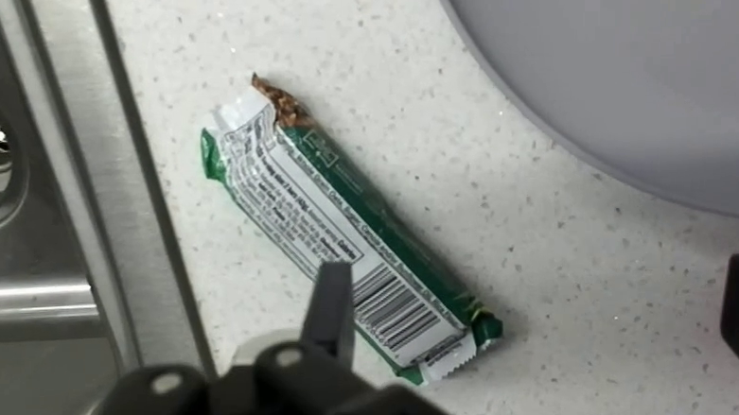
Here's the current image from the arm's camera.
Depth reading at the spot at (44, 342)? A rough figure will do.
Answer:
458 millimetres.
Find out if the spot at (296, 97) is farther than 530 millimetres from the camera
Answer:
Nope.
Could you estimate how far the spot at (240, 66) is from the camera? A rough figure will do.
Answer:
261 millimetres.
